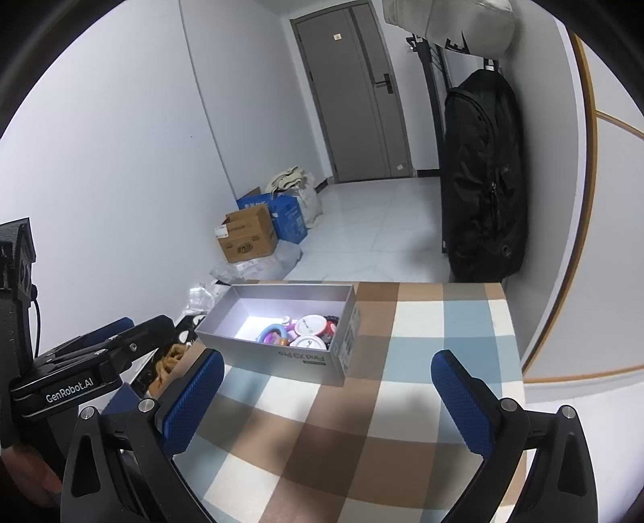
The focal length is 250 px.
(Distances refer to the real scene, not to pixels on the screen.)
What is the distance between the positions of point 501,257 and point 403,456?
1.255ft

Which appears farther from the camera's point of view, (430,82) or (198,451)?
(430,82)

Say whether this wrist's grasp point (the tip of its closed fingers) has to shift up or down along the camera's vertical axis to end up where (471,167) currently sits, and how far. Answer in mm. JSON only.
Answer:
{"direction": "up", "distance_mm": 227}

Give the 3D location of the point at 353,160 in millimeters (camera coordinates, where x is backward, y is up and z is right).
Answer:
(-2352, 1229, 255)

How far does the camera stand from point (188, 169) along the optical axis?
1.01 meters

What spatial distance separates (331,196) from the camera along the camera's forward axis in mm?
2191

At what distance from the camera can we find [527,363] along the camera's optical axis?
1.230ft

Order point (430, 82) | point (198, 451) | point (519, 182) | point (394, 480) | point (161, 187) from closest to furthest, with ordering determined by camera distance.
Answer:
point (394, 480)
point (198, 451)
point (519, 182)
point (430, 82)
point (161, 187)

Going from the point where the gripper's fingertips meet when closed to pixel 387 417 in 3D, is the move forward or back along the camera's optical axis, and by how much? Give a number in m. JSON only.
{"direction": "forward", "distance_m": 0.074}

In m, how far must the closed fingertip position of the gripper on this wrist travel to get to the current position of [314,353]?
0.09

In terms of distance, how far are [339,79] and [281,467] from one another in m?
2.67

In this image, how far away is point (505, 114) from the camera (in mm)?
266

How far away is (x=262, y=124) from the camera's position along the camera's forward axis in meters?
1.50

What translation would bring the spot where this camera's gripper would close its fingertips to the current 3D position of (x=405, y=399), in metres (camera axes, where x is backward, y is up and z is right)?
(-0.084, -0.080, 0.073)

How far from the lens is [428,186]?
6.298 ft

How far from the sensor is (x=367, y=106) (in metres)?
1.93

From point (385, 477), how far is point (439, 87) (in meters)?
1.28

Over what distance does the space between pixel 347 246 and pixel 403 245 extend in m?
0.32

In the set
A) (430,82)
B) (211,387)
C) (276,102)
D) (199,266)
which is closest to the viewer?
(211,387)

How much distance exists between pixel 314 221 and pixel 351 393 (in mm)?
1592

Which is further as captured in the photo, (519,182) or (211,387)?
(519,182)

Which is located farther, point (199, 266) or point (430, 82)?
point (199, 266)

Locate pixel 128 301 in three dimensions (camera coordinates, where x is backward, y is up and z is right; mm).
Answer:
(-781, -92, -831)

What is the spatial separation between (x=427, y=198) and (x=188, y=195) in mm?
1608

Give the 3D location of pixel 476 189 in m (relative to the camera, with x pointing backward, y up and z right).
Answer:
(-0.359, 0.158, 0.259)

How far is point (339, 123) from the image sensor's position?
2138mm

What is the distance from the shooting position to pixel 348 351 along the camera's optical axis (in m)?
0.26
